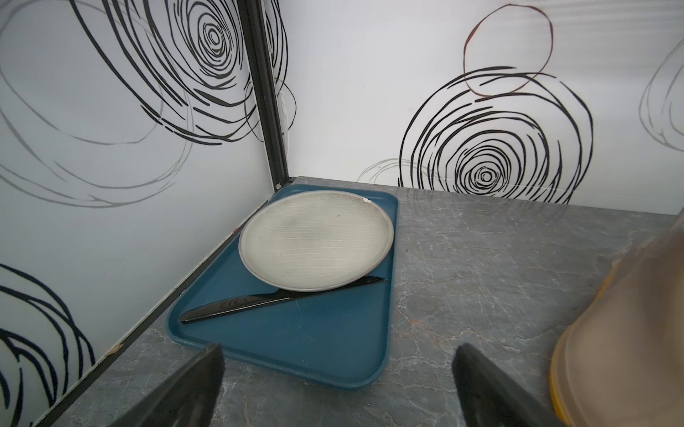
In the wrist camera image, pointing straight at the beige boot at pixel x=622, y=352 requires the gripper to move down.
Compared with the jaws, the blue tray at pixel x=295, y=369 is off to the left.
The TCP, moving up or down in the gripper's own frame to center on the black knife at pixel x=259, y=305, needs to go 106 millimeters down.
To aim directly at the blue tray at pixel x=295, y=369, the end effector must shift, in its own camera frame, down.
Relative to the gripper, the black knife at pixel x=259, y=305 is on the left.
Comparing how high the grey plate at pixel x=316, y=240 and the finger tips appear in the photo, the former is higher.
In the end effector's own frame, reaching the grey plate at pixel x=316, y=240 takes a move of 31 millimeters to the left, 87 millimeters down and 213 millimeters forward.
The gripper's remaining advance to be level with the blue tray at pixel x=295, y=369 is 64 millimeters.
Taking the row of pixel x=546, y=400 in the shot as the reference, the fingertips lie above it.
